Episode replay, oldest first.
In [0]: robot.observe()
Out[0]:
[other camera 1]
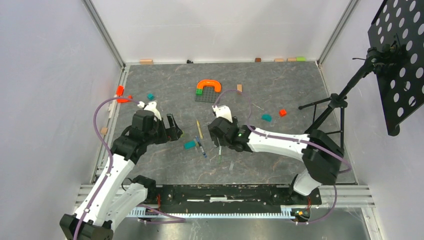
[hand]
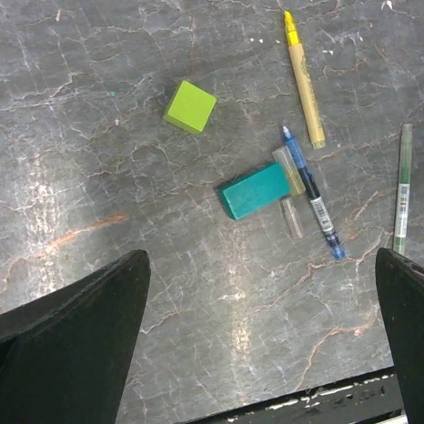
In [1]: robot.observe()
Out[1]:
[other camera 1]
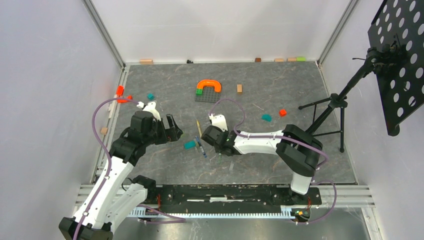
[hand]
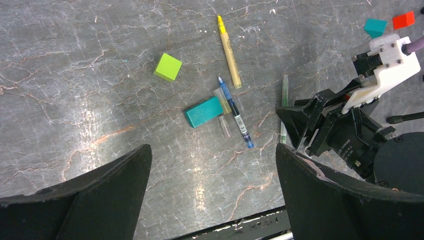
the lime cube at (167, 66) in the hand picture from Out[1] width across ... 0.026 meters.
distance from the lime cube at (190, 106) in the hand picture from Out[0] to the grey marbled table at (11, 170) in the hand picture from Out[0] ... 0.119 meters.
